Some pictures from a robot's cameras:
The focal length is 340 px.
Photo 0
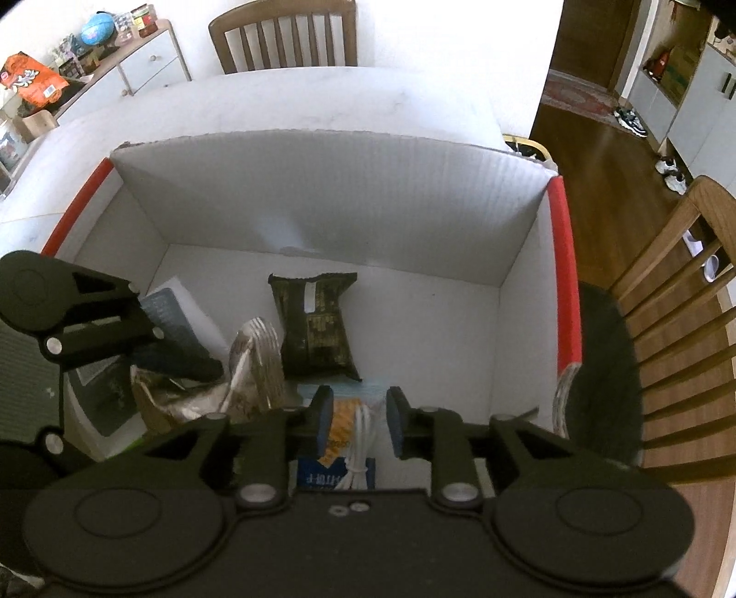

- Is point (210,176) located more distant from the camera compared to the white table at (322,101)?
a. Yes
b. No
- b
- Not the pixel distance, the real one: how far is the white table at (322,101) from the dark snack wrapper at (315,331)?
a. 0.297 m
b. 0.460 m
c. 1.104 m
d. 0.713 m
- a
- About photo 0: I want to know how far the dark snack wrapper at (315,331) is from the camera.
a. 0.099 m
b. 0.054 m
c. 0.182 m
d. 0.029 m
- c
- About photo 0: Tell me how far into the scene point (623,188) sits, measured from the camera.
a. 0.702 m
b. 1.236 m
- b
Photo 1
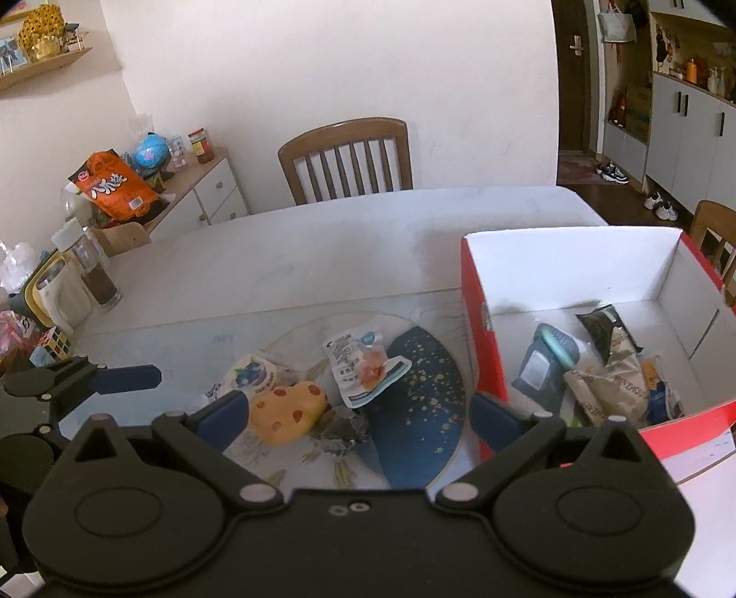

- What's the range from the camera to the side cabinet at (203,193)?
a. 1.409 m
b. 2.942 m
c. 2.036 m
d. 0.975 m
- d
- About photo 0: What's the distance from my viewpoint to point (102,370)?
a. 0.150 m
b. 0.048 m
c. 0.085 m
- a
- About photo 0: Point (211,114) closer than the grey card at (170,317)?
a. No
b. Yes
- a
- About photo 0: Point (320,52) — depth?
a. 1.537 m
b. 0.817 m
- b
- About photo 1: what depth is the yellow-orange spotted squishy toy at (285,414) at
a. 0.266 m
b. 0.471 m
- a
